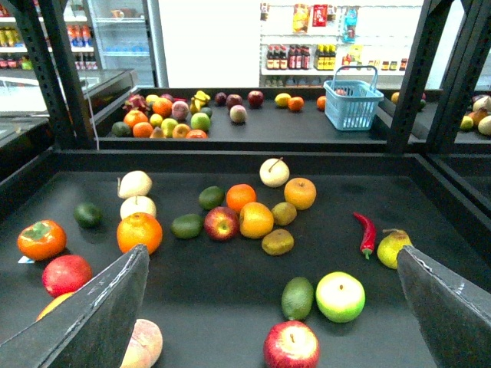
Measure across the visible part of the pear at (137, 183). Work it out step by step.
Actual span ≈ 9.1 cm
Edges: (118, 186), (151, 181)
Apparent span = √((151 - 118)² + (186 - 181)²) = 33 px
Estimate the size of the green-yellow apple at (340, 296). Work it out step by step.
Actual span ≈ 8.5 cm
Edges: (340, 271), (340, 322)
Apparent span = 322 - 271 = 51 px
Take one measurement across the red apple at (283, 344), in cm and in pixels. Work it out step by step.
Actual span ≈ 7.9 cm
Edges: (264, 344), (318, 344)
Apparent span = 318 - 264 = 54 px
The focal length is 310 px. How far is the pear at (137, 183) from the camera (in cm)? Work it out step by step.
Depth = focal length × actual span / apparent span = 310 × 9.1 / 33 = 85.5 cm
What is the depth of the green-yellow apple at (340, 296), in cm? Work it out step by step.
Depth = focal length × actual span / apparent span = 310 × 8.5 / 51 = 51.7 cm
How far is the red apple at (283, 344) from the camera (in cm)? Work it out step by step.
Depth = focal length × actual span / apparent span = 310 × 7.9 / 54 = 45.4 cm
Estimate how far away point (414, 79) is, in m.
0.883
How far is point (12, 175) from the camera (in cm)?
83.7
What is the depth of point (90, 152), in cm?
97.7
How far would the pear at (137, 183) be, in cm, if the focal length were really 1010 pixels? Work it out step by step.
Depth = focal length × actual span / apparent span = 1010 × 9.1 / 33 = 278.5 cm
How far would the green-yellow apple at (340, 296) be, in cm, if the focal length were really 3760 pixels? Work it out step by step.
Depth = focal length × actual span / apparent span = 3760 × 8.5 / 51 = 626.7 cm
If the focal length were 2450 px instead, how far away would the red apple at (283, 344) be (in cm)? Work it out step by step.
Depth = focal length × actual span / apparent span = 2450 × 7.9 / 54 = 358.4 cm
